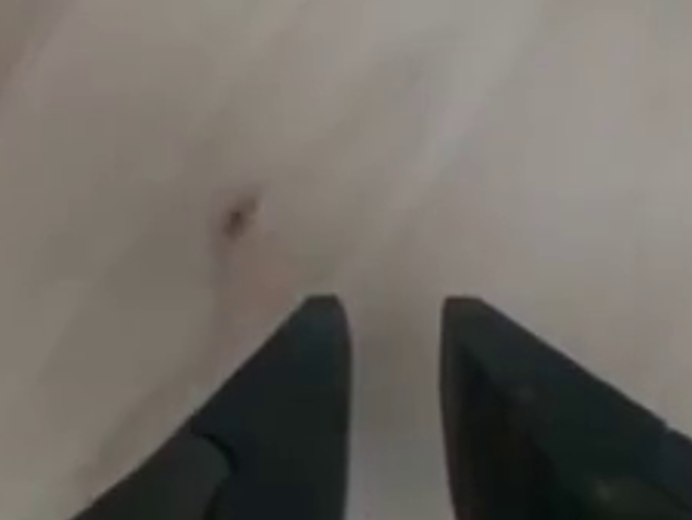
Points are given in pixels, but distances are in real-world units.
How far is pixel (299, 398) from pixel (422, 336)?
Answer: 3.8 centimeters
How far is pixel (579, 253) from pixel (161, 309)?
Answer: 5.0 centimeters
How far is pixel (253, 333) from pixel (398, 515)?
Answer: 2.8 centimeters
What's the distance to pixel (632, 441) from the camera position?
Answer: 7.6 centimeters
Camera-to-pixel (161, 309) range?
Answer: 11.2 centimeters
i need the depth for pixel (253, 333)
Answer: 11.4 centimeters
whether pixel (299, 398) is farther from the viewer than pixel (398, 515)
Yes or no?
Answer: no
